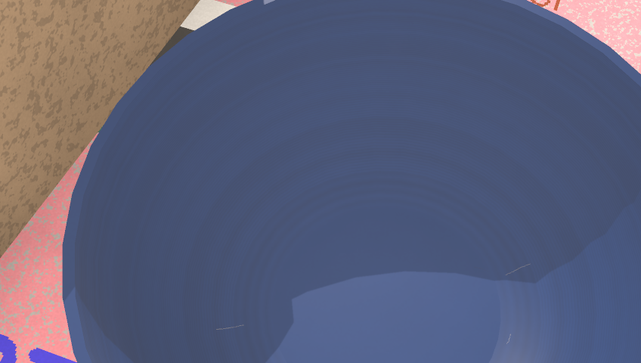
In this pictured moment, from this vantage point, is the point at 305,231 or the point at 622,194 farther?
the point at 305,231

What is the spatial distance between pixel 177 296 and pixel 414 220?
0.08 m

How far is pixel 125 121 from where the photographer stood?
26.2 centimetres

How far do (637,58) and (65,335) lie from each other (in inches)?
8.11

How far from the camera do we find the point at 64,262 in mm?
240

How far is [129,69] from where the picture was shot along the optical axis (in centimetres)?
32.4

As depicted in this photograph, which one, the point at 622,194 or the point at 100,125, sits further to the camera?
the point at 100,125

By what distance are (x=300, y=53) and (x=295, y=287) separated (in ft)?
0.23

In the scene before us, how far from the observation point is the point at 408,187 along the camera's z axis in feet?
1.00

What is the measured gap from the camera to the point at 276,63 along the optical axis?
11.46 inches

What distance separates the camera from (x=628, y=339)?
0.853ft

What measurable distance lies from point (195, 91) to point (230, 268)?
5.3cm

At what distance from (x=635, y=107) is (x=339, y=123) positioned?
87 mm

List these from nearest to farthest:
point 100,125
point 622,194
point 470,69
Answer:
point 622,194 → point 470,69 → point 100,125

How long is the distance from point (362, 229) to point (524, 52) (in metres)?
0.07

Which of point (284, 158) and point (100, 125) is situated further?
point (100, 125)

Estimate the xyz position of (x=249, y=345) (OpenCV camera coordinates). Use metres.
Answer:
(-0.020, 0.047, 0.281)

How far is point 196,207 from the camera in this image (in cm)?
28.7

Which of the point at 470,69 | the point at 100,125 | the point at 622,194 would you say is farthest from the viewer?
the point at 100,125

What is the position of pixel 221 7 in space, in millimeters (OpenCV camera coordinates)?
(-35, -61, 347)

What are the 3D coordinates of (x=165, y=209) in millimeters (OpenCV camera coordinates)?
(-44, 8, 279)

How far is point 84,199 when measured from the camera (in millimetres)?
249

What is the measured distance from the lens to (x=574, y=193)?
0.29 m
